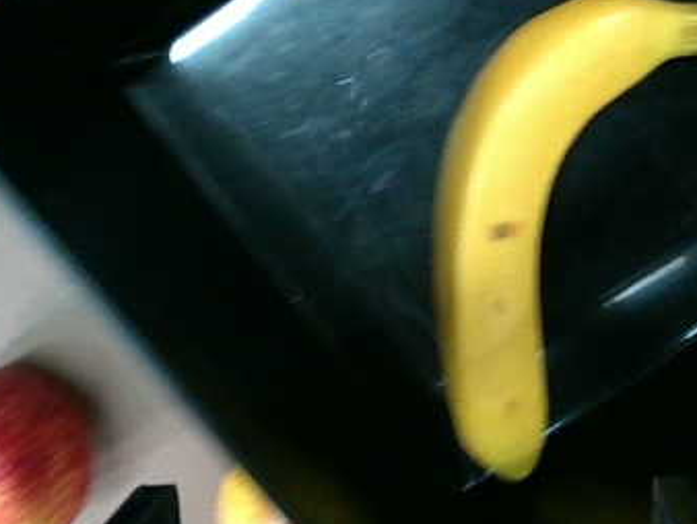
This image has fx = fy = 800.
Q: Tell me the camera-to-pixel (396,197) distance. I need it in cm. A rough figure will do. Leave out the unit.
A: 30
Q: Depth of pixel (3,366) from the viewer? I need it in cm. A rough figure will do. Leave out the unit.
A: 33
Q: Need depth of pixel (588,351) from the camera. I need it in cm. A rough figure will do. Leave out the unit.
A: 31
